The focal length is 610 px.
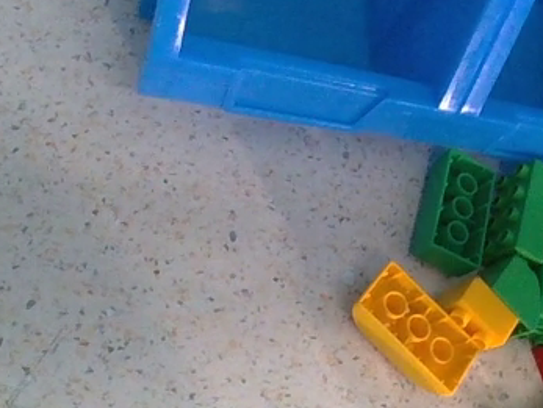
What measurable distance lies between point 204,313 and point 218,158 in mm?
80

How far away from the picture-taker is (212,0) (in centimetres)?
34.2

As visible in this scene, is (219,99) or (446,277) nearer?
(219,99)

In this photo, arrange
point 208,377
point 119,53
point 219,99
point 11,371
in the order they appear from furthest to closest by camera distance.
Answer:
1. point 119,53
2. point 219,99
3. point 208,377
4. point 11,371

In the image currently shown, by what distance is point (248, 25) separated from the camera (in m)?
0.345

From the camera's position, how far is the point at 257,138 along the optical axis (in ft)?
1.064

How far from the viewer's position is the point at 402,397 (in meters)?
0.295

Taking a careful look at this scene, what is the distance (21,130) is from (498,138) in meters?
0.241

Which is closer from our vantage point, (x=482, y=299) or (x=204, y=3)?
(x=482, y=299)

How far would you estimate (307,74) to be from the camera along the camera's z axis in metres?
0.279

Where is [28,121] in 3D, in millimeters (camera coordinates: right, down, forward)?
(-110, -37, 285)

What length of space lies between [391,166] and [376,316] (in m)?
0.097

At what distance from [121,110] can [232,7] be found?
9.3 centimetres

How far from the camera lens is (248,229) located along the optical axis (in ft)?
0.990

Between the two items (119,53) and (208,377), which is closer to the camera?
(208,377)

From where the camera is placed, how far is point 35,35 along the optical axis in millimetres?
303

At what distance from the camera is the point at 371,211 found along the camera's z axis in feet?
1.087

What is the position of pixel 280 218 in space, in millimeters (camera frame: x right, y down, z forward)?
(5, 7, 311)

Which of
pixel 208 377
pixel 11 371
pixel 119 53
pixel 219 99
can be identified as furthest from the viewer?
pixel 119 53

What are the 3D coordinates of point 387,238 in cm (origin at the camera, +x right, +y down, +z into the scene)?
(6.3, 1.9, 32.8)

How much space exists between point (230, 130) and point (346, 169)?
2.64 inches

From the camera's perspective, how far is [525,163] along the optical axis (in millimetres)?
356

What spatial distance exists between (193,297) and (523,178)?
202 millimetres
